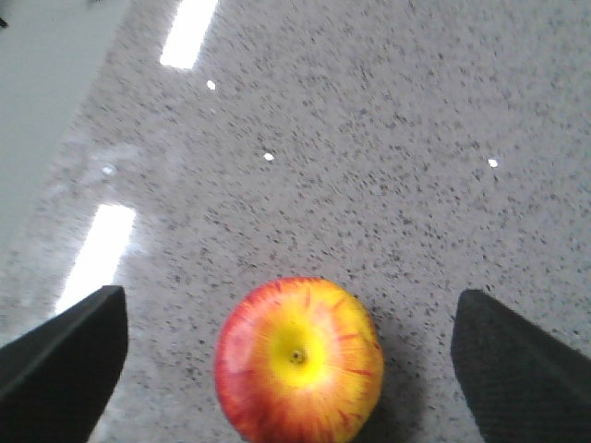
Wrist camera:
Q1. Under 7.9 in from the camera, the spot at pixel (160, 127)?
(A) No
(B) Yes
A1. A

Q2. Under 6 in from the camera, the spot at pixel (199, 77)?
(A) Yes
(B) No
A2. B

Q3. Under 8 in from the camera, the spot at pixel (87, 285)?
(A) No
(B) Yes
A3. A

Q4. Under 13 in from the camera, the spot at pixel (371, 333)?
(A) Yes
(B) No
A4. A

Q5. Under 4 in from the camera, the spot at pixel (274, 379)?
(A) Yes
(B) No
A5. B

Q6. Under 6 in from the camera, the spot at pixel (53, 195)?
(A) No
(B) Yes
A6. A

